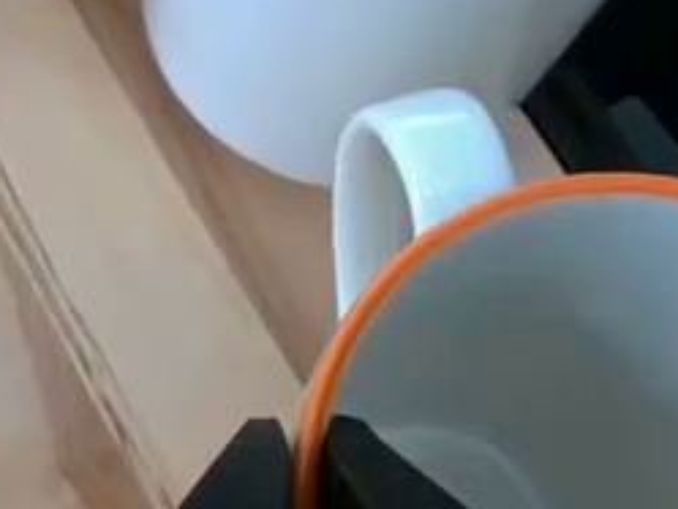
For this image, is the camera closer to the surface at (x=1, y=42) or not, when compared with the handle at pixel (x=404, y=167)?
no
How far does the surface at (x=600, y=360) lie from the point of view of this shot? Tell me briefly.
The surface at (x=600, y=360) sits about 13.2 cm away.
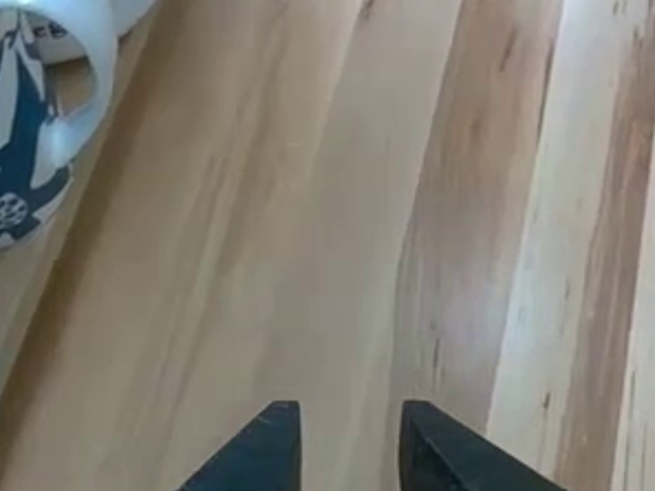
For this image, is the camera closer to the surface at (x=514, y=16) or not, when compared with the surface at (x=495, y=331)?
no
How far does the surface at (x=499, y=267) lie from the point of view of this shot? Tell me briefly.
The surface at (x=499, y=267) sits about 27.8 cm away.
